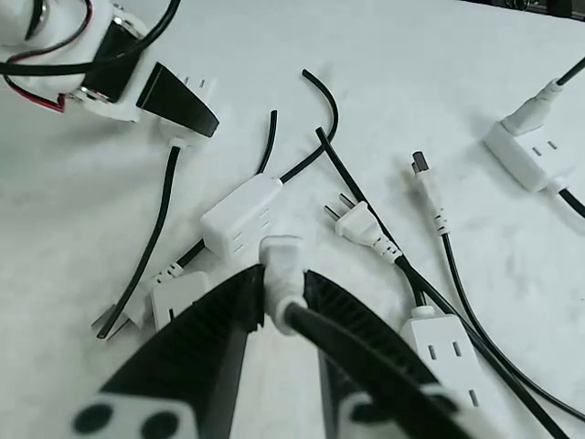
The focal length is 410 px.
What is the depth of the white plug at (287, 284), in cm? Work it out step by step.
Physical size ≈ 1.2 cm
Edge pixels: (264, 285), (303, 284)
Apparent size = √((303 − 264)² + (285 − 284)²) = 39 px
Depth = focal length × physical size / apparent size = 410 × 1.2 / 39 = 12.6 cm
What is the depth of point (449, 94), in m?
0.30
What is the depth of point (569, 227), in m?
0.25
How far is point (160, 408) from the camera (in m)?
0.07
